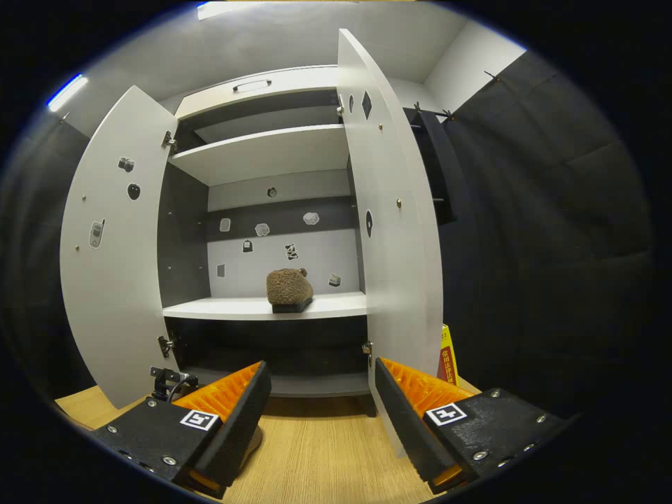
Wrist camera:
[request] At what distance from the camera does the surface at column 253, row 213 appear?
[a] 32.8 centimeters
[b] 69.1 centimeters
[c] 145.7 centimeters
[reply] [b]
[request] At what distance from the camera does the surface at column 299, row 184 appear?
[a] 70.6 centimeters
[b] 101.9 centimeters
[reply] [a]
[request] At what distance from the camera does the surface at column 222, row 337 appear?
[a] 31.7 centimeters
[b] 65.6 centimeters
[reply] [b]
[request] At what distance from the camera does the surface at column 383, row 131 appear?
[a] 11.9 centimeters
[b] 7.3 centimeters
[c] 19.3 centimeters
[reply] [c]
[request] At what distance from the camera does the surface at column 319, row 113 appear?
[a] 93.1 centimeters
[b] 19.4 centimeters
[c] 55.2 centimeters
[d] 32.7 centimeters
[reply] [c]
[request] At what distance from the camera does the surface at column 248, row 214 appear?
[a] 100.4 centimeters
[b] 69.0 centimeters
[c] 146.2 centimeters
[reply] [b]
